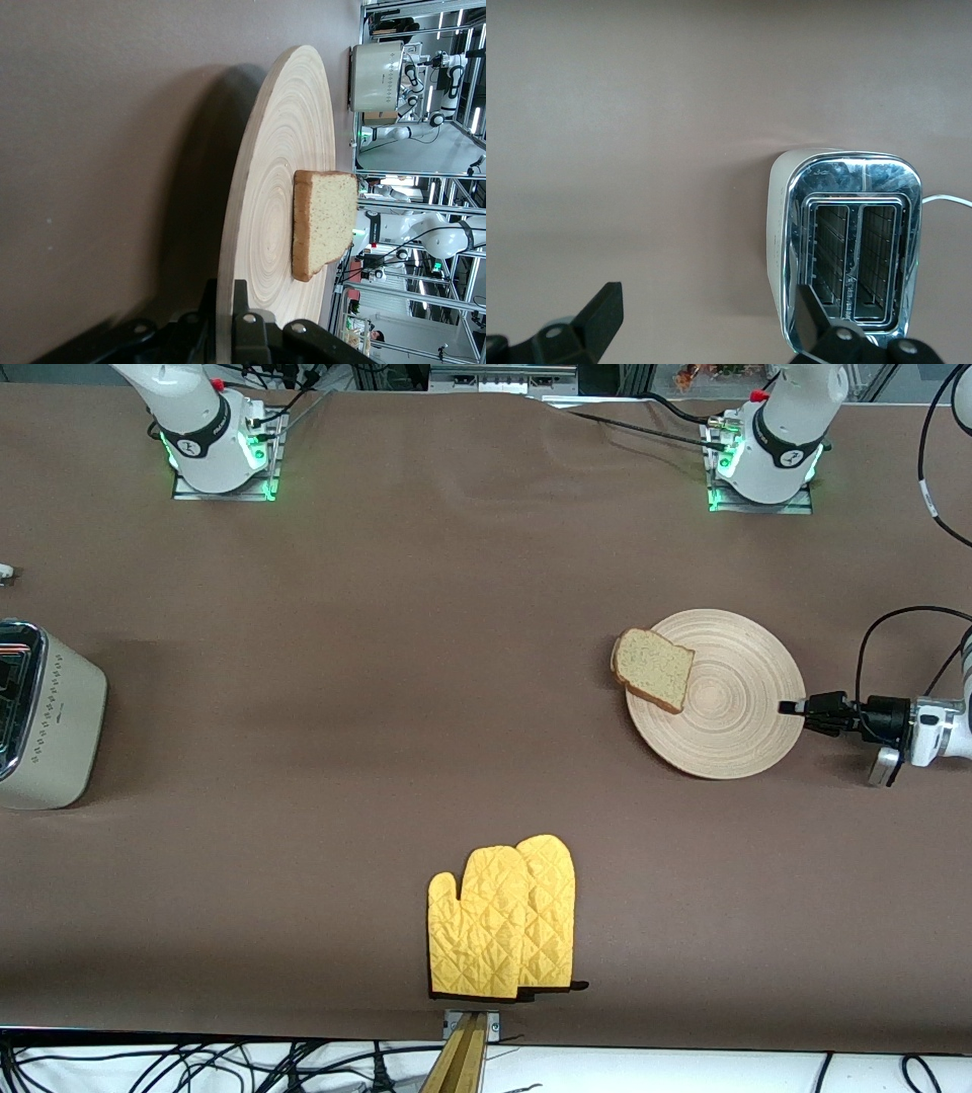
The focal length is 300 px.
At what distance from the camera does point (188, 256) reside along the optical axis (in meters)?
0.16

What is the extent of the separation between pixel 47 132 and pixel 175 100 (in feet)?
0.22

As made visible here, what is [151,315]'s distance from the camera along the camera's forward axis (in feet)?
0.44

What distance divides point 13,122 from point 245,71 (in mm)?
165

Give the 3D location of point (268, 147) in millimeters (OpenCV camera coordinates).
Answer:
(17, -28, 216)

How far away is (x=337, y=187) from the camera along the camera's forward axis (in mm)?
337

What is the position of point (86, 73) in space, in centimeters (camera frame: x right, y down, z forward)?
(-5.1, -3.6, 9.5)

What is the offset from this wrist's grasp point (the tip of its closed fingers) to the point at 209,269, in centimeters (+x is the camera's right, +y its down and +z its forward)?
(-1.2, -1.0, 1.9)

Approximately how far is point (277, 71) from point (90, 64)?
10.0cm

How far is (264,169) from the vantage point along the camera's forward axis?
0.706ft

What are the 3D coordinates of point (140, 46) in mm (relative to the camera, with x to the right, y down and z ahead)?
(-42, -55, 116)

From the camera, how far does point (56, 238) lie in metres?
0.09

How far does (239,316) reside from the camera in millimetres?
121

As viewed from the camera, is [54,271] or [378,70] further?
[378,70]

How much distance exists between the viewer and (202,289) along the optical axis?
17.7 cm

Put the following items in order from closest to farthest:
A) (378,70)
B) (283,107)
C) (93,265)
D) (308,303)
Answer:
(93,265) < (283,107) < (308,303) < (378,70)

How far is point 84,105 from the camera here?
95mm

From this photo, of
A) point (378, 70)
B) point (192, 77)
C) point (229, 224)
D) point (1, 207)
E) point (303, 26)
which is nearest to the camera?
point (1, 207)

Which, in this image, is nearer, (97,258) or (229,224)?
(97,258)

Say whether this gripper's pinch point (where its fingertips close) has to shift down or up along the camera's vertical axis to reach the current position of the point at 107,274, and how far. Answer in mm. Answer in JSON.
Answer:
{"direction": "up", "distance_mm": 29}

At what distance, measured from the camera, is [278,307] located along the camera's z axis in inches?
10.63

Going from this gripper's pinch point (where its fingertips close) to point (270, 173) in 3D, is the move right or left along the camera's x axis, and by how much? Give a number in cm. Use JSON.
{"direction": "right", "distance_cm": 3.0}

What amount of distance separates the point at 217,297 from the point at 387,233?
3.715 ft

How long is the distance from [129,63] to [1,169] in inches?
2.34

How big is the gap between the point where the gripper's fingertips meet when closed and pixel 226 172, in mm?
78

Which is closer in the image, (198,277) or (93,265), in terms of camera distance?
(93,265)

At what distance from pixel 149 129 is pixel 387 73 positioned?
113.7 cm
